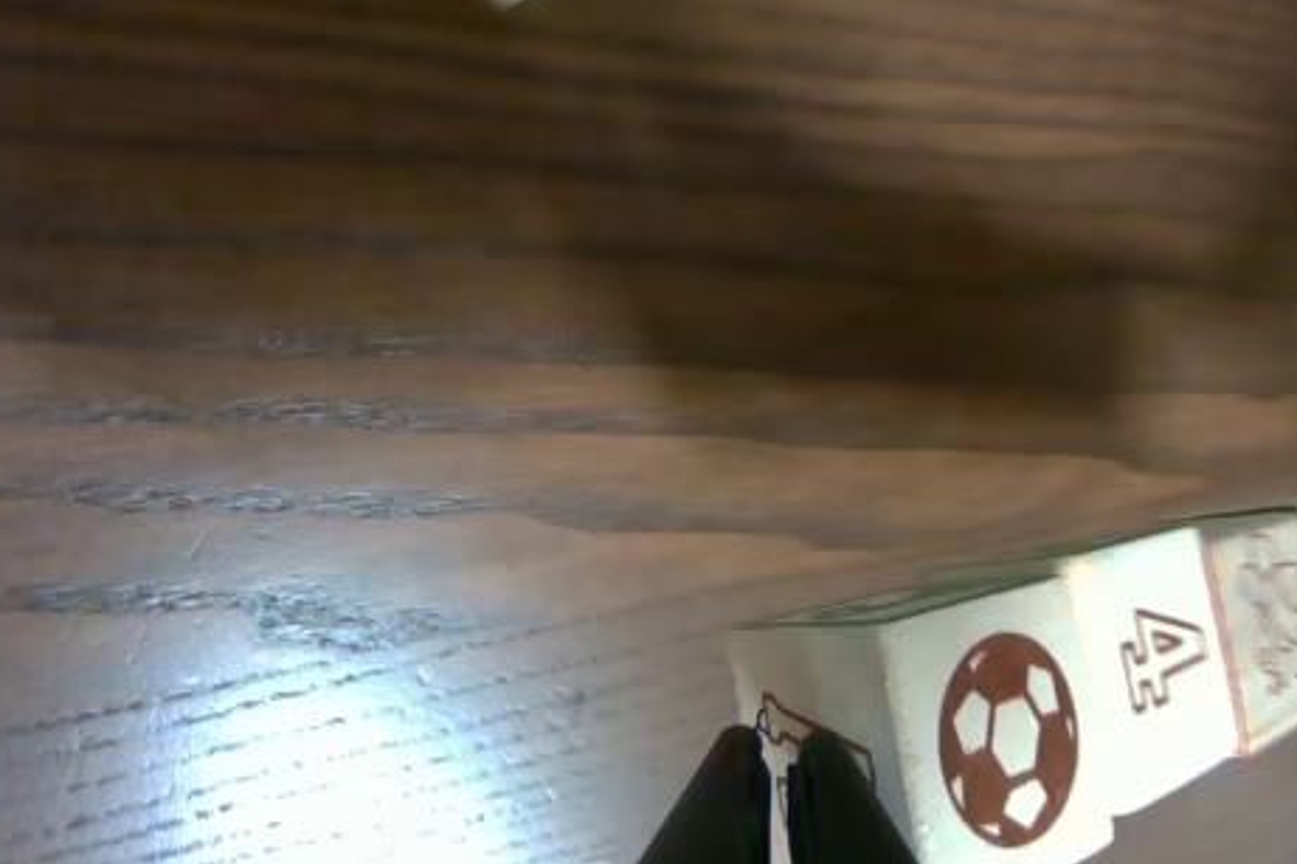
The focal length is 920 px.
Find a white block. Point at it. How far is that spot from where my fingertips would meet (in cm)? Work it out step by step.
Where the fingertips would meet: at (774, 775), depth ≈ 9.5 cm
White block: at (1149, 631), depth ≈ 10.3 cm
Forward = object depth − fingertip depth = 10.3 − 9.5 = 0.8 cm
Right of the fingertips ≈ 4.2 cm
Down from the fingertips ≈ -1.3 cm
Straight-line distance = √(forward² + right² + down²) = √(0.8² + 4.2² + (-1.3)²) = 4.5 cm
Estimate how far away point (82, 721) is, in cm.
12.8
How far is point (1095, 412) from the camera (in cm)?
20.7
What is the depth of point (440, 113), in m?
0.131
